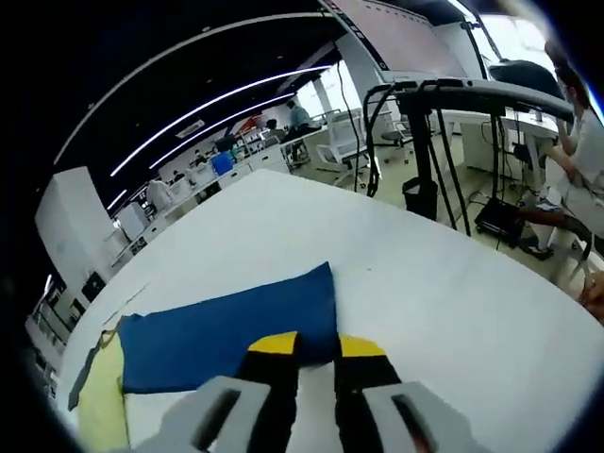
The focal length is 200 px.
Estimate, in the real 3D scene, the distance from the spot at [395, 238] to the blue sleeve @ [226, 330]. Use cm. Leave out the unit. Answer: 19.3
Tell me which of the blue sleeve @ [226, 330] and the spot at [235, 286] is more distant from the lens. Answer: spot at [235, 286]
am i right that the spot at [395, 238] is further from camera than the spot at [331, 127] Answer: No
